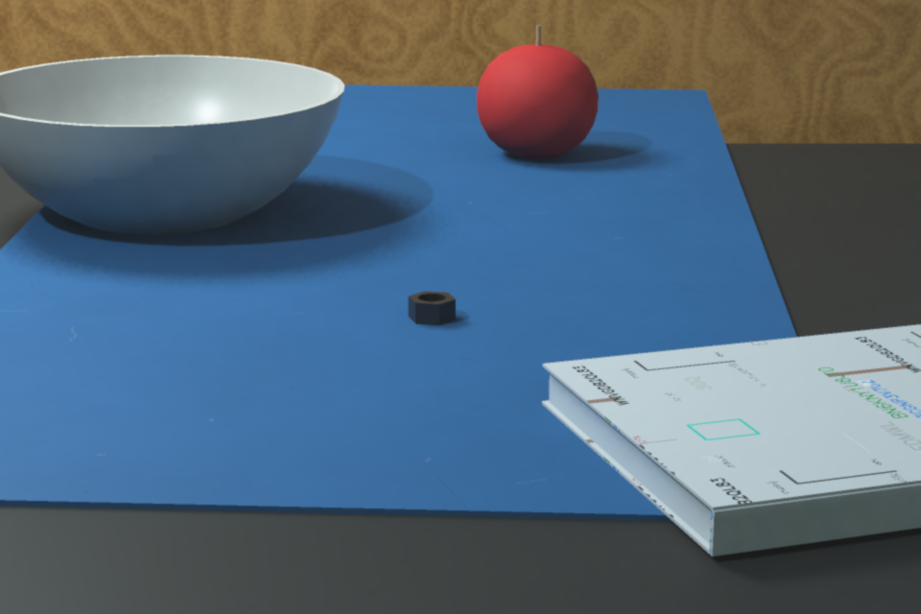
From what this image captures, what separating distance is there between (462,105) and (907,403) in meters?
0.567

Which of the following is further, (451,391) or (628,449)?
(451,391)

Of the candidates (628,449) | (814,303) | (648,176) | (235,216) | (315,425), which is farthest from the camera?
(648,176)

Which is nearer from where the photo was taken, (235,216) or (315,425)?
(315,425)

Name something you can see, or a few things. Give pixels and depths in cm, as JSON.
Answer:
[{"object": "bowl", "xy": [162, 158], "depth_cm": 84.6}]

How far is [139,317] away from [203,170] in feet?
0.318

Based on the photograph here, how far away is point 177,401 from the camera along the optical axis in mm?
690

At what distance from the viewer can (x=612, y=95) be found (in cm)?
120.9

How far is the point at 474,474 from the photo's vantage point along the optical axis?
628 millimetres

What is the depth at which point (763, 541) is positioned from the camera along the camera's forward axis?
0.574 metres

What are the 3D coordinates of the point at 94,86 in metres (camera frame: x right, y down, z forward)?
(-0.176, -0.106, 0.984)

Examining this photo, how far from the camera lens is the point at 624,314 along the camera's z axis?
78.9 cm

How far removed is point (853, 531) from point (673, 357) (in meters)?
0.126

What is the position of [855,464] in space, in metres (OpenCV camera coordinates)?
(0.115, 0.046, 0.598)

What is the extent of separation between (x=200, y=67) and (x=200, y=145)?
156 millimetres

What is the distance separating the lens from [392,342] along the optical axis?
752mm

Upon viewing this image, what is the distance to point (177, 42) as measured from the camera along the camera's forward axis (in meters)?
1.426

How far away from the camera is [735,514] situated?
568 mm
